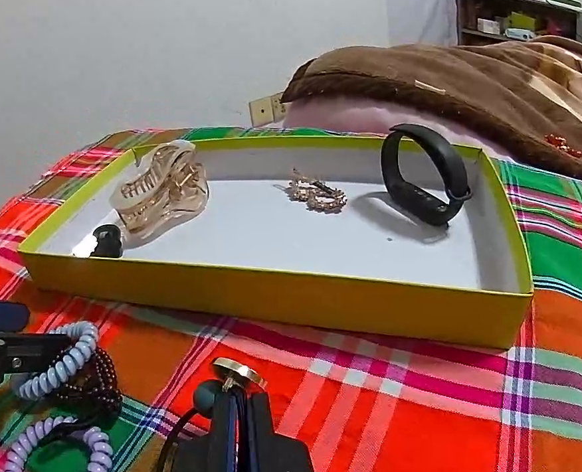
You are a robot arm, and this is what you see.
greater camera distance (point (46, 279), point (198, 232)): Point (198, 232).
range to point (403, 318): 16.5 cm.
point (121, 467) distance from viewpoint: 12.7 cm.
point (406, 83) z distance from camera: 46.2 cm.
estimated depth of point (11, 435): 13.9 cm.
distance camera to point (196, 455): 8.3 cm.
